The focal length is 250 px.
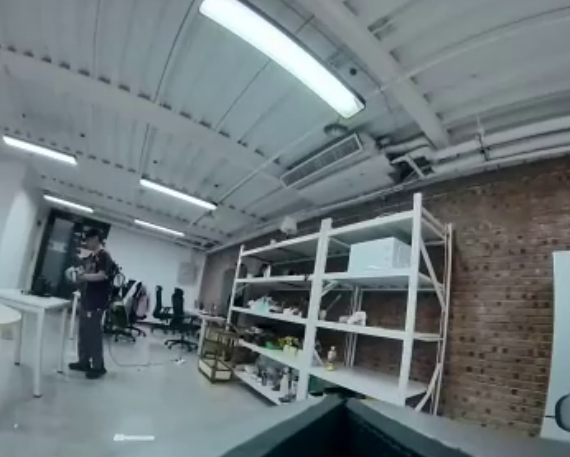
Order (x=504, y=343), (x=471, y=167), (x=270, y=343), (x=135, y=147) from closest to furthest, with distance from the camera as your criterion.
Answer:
(x=504, y=343), (x=471, y=167), (x=270, y=343), (x=135, y=147)

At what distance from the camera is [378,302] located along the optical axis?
227.6 centimetres

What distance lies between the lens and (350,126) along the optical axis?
2365 mm

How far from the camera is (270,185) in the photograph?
3877 millimetres

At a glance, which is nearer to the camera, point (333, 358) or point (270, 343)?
point (333, 358)

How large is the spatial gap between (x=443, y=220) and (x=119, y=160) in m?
4.600

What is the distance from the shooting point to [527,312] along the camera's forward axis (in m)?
1.145

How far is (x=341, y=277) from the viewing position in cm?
195.3

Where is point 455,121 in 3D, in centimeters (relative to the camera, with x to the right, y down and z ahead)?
(146.4, -103.8, 187.0)

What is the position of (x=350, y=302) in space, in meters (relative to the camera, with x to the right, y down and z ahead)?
(0.703, 0.810, 2.566)

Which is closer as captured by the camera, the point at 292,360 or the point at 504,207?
the point at 504,207

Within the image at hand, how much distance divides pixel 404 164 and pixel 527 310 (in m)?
1.829

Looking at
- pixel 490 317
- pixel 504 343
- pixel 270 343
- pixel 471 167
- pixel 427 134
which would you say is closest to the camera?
pixel 504 343

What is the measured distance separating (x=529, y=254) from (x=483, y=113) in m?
1.273

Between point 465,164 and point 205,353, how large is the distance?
4.385 meters

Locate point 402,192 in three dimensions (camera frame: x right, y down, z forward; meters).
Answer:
(1.260, -0.432, 2.524)

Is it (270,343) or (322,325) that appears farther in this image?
(270,343)

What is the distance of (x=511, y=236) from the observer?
1434 millimetres

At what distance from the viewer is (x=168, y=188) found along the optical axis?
145.57 inches

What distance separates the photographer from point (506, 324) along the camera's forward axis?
1244mm

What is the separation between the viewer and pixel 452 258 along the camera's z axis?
1801 mm

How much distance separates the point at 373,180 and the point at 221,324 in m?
3.366

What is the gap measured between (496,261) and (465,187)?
78.2 cm
